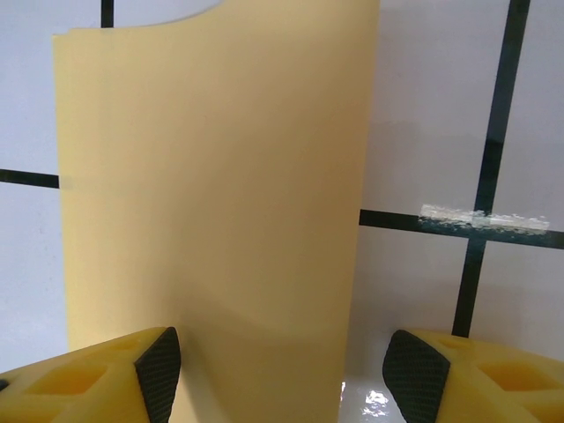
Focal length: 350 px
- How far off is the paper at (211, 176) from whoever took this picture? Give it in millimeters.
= 88
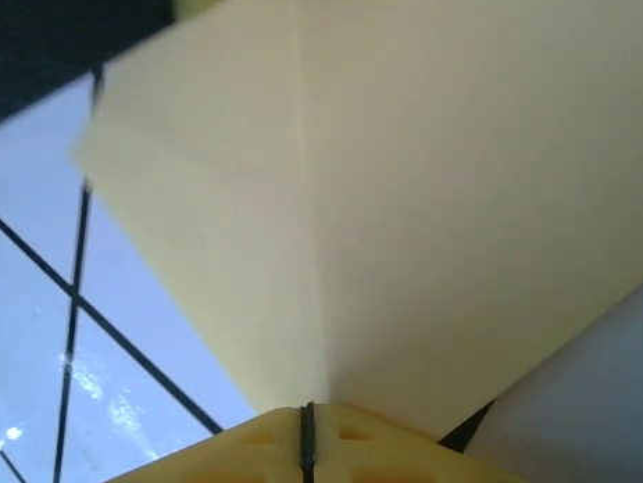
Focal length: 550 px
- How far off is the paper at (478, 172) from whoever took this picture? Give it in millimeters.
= 75
